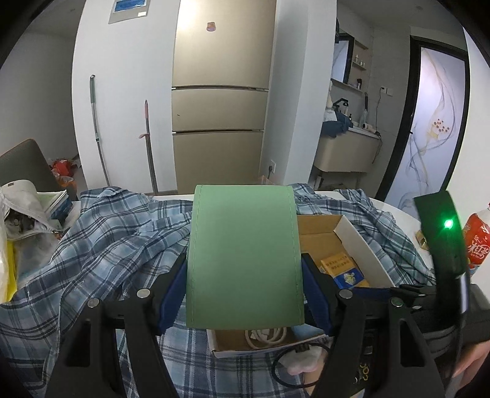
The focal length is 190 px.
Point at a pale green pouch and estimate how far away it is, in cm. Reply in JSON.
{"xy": [244, 256], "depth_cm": 11.1}
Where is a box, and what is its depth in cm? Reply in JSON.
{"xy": [325, 235], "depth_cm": 31.7}
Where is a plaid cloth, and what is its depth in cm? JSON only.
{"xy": [126, 238], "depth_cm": 24.7}
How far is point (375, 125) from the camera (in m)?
1.58
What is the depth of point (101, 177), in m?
1.30
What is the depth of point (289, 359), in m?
0.13
